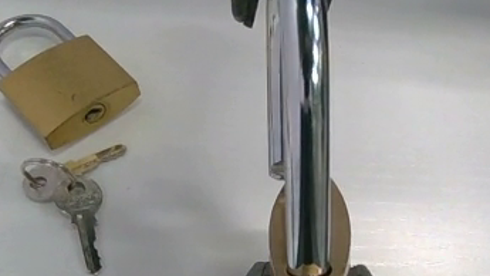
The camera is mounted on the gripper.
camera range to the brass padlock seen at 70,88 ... 7.3 in
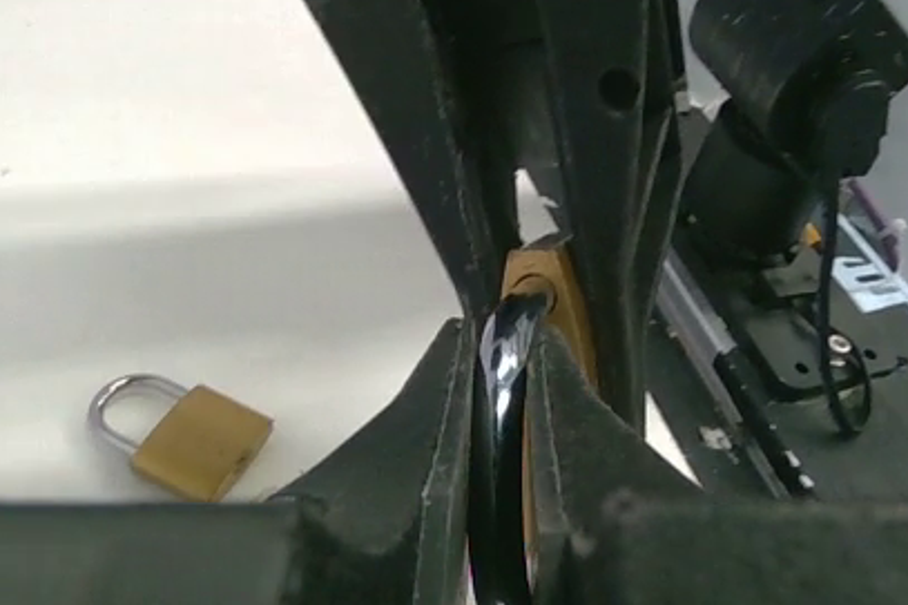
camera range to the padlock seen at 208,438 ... 11.6 in
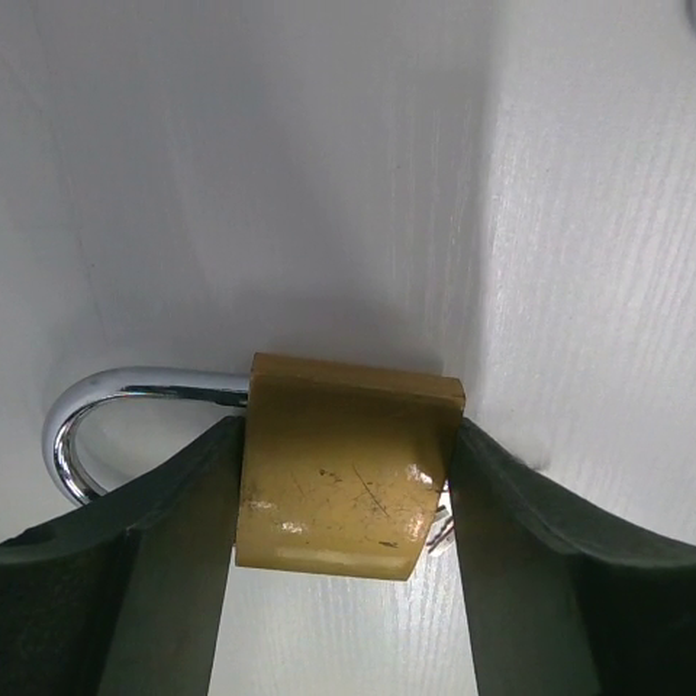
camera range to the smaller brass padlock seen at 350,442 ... 5.2 in
